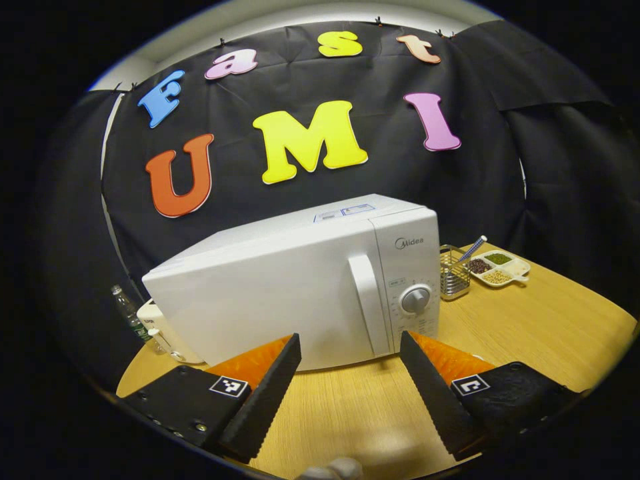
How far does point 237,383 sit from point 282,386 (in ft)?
0.114

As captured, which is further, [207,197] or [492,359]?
[207,197]

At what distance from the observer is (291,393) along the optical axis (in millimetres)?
233

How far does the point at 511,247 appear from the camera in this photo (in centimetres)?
64.1

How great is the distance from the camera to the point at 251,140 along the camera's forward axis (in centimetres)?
59.7

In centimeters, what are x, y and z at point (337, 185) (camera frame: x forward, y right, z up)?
(64.4, 5.0, 19.5)

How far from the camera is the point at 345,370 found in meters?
0.261

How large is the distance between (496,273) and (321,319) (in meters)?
0.406

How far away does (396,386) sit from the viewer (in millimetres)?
207

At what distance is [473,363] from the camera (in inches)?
2.84

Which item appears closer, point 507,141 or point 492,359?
point 492,359

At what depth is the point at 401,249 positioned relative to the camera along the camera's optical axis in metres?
0.212

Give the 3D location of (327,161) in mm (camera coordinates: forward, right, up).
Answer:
(627, 17, 279)

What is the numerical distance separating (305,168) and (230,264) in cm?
50.2

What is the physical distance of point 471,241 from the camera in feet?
2.158

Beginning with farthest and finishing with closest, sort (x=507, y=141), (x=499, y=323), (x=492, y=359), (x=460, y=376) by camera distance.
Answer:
(x=507, y=141) → (x=499, y=323) → (x=492, y=359) → (x=460, y=376)

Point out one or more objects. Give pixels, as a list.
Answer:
- table (549, 320)

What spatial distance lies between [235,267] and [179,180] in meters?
0.606
